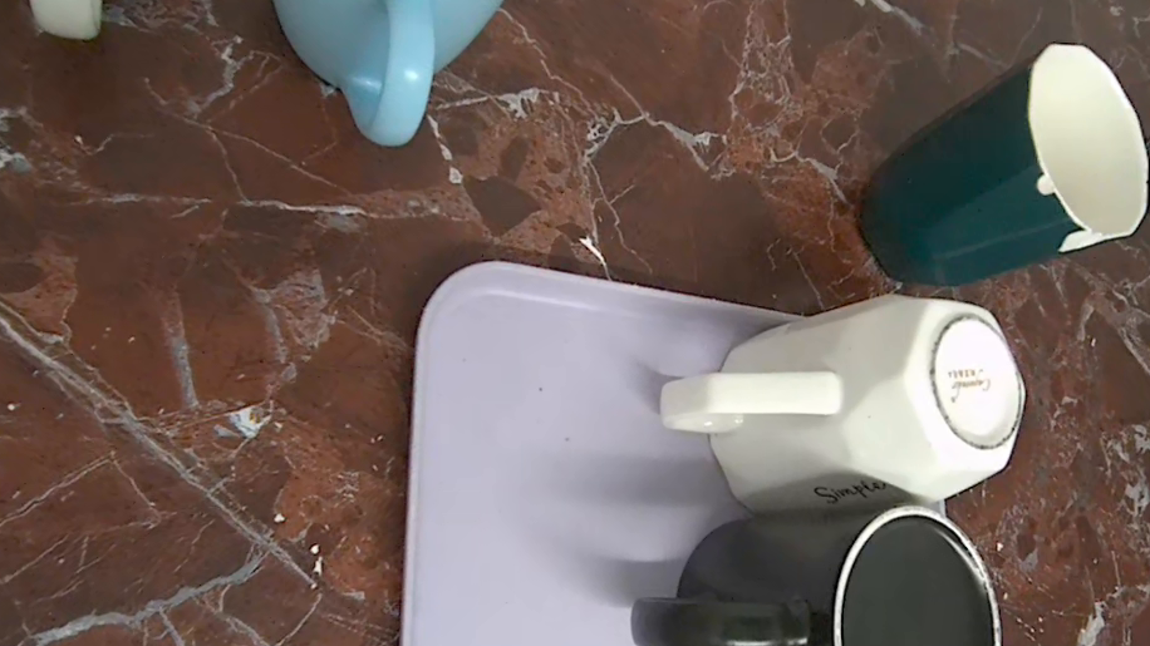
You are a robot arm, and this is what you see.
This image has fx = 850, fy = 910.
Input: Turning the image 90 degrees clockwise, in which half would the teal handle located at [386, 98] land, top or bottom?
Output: Top.
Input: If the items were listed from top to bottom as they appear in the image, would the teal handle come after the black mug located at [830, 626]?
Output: No.
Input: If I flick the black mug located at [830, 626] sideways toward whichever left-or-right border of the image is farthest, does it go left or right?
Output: Left.
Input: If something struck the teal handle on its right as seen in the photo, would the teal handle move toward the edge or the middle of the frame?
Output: The edge.
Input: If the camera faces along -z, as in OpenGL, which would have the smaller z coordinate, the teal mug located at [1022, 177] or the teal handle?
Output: The teal mug.
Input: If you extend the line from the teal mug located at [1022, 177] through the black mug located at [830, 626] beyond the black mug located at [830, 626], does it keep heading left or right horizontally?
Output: Left.
